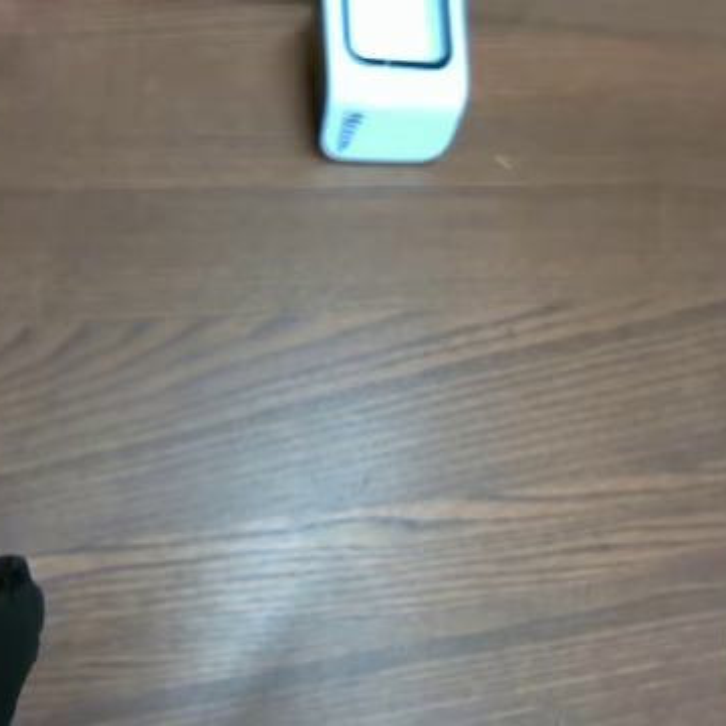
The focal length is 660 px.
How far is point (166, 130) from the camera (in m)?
0.419
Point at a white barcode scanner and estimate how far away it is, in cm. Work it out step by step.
Location: (396, 81)
Opposite edges: (325, 81), (466, 81)
Size in pixels = 466 - 325 = 141 px
Real size ≈ 9.0 cm
Distance = focal length · real size / size in pixels = 660 · 9.0 / 141 = 42.1 cm
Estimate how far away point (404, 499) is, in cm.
37.0
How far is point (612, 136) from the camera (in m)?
0.516
